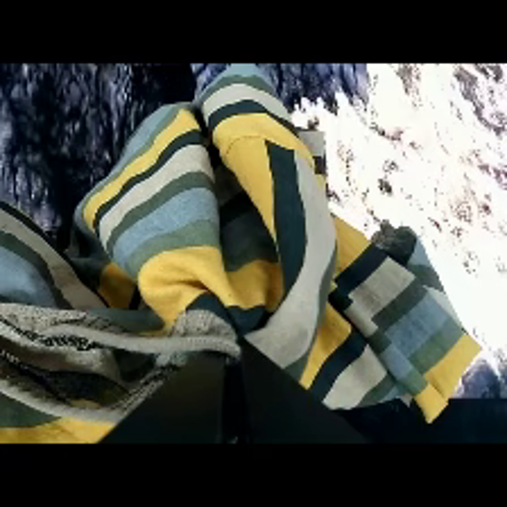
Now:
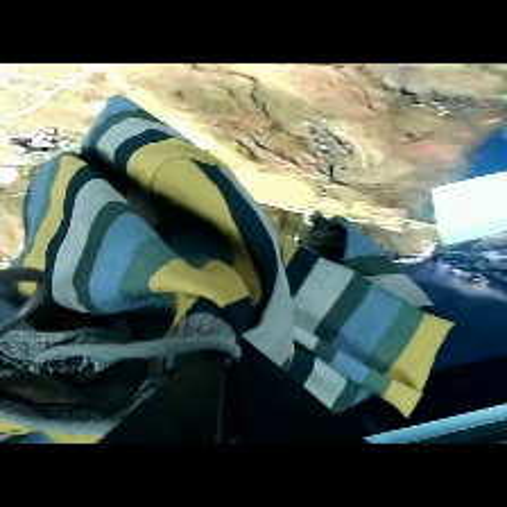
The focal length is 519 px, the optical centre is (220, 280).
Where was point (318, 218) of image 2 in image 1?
[386, 225]
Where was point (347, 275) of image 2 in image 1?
[408, 278]
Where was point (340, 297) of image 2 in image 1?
[398, 297]
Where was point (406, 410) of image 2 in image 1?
[430, 416]
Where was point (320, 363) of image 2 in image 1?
[369, 351]
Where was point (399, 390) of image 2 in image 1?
[431, 394]
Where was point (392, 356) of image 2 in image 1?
[431, 361]
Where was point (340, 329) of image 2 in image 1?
[393, 325]
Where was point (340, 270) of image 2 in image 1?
[403, 272]
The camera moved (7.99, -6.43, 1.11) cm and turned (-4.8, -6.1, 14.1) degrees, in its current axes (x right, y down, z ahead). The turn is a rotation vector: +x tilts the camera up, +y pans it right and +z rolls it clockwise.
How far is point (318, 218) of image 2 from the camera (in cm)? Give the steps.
Same point in image 1: (386, 225)
Lens distortion: small
Without the rotation = (386, 225) rotated by (4.8, 6.1, -14.1) degrees = (427, 130)
Parallax in x = 427 - 318 = 109 px
Pixels from centre = 427 - 220 = 207 px
Depth = (focal length * move right - pixels from centre * move ahead) / parallax = (519 * 7.99 - 207 * 1.11) / 109 = (4146.81 - 229.77) / 109 = 3917.04 / 109 = 35.9 cm
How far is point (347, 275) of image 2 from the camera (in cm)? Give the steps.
Same point in image 1: (408, 278)
Lens distortion: small
Without the rotation = (408, 278) rotated by (4.8, 6.1, -14.1) degrees = (462, 178)
Parallax in x = 462 - 347 = 115 px
Pixels from centre = 462 - 220 = 242 px
Depth = (focal length * move right - pixels from centre * move ahead) / parallax = (519 * 7.99 - 242 * 1.11) / 115 = (4146.81 - 268.62) / 115 = 3878.19 / 115 = 33.7 cm
